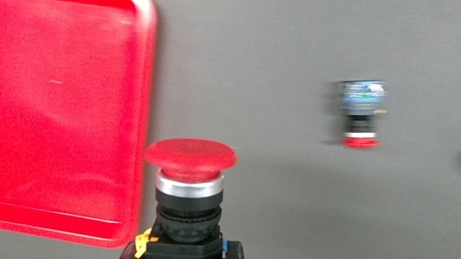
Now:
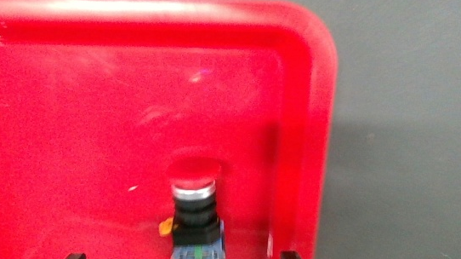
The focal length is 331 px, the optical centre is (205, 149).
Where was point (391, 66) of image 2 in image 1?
[197, 23]
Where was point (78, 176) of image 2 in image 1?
[25, 71]
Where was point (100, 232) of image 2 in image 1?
[35, 106]
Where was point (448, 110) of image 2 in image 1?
[230, 53]
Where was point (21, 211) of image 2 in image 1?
out of view
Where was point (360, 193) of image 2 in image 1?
[182, 99]
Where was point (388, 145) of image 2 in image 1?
[197, 70]
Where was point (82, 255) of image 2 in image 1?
on the gripper
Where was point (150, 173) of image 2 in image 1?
[64, 73]
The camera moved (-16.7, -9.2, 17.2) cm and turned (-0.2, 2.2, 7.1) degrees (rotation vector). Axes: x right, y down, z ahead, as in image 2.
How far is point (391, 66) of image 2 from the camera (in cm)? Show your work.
Same point in image 1: (197, 23)
Lens distortion: small
Corrected for the turn = (197, 23) rotated by (0.2, -2.2, -7.1) degrees = (169, 24)
Shift in x = 169 − 391 = -222 px
Pixels from centre = 169 − 205 = -36 px
Depth = (focal length × move right − pixels from centre × move ahead) ÷ shift = (331 × (-16.7) − (-36) × 17.2) ÷ (-222) = (-5527.7 − (-619.2)) ÷ (-222) = -4908.5 ÷ (-222) = 22.1 cm
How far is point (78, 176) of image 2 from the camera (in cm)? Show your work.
Same point in image 1: (25, 71)
Lens distortion: small
Corrected for the turn = (25, 71) rotated by (0.2, -2.2, -7.1) degrees = (-1, 92)
Shift in y = 92 − 176 = -84 px
Pixels from centre = 92 − 149 = -57 px
Depth = (focal length × move down − pixels from centre × move ahead) ÷ shift = (331 × (-9.2) − (-57) × 17.2) ÷ (-84) = (-3045.2 − (-980.4)) ÷ (-84) = -2064.8 ÷ (-84) = 24.6 cm
